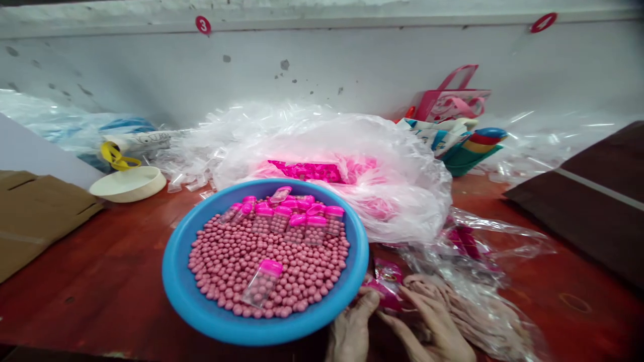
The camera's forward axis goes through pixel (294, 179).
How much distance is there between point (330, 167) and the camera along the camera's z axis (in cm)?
51.1

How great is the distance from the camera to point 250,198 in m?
0.378

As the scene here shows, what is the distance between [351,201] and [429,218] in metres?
0.131

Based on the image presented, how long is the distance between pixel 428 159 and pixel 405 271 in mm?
300

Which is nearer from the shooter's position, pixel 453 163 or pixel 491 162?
pixel 453 163

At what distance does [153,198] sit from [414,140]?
732mm

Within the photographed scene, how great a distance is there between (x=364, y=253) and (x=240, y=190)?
0.297m

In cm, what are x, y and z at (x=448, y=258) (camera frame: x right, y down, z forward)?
(28.2, 19.2, 29.0)

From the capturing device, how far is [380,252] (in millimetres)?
340

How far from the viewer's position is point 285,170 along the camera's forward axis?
46.9cm

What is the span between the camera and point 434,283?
0.268 meters

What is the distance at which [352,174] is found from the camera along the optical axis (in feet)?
1.311

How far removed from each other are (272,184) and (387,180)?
0.269 m

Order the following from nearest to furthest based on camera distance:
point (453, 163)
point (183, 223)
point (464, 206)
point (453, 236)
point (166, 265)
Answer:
1. point (166, 265)
2. point (183, 223)
3. point (453, 236)
4. point (464, 206)
5. point (453, 163)

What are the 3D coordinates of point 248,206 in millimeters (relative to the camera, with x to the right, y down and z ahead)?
(-98, 74, 330)

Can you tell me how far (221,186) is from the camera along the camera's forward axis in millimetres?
438

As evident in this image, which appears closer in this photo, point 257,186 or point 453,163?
point 257,186

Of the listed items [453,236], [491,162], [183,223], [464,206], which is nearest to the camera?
[183,223]

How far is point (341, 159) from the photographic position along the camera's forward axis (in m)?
0.394

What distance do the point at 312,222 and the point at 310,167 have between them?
0.851 ft

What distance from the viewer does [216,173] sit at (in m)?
0.446

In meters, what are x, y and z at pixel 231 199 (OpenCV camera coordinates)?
(-0.151, 0.062, 0.378)

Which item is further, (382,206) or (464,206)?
(464,206)
